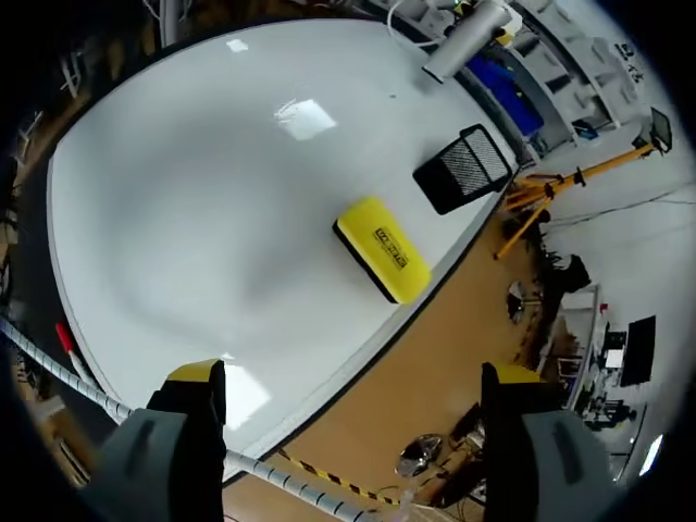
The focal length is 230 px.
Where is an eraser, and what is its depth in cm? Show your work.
Pixel: (383, 248)
Edges: (349, 205), (419, 294)
Apparent span = √((419 − 349)² + (294 − 205)²) = 113 px
True span ≈ 11.2 cm
Depth = focal length × true span / apparent span = 230 × 11.2 / 113 = 22.8 cm
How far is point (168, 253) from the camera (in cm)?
16.5
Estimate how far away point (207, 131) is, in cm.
19.1
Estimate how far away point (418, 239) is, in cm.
27.0
